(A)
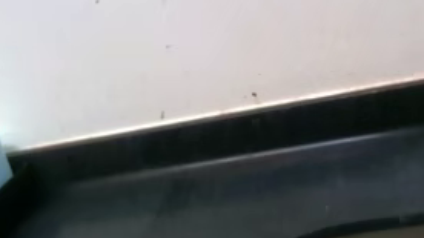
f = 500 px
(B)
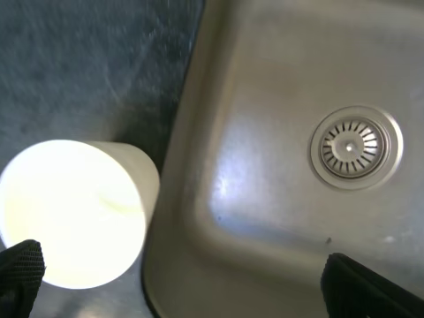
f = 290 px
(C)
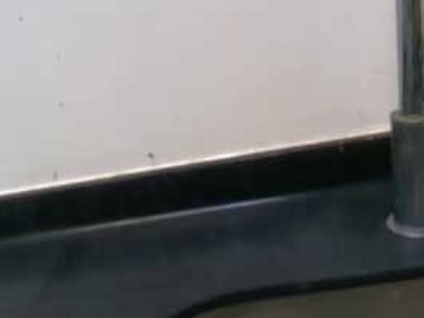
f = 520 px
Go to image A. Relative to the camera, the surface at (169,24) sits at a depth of 19.8 inches.
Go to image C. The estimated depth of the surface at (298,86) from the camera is 19.1 inches.
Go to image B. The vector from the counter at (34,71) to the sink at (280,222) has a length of 8.4 inches.
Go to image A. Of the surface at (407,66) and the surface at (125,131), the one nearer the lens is the surface at (407,66).
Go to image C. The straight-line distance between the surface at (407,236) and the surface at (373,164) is 3.9 inches.
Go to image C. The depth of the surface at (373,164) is 19.3 inches.
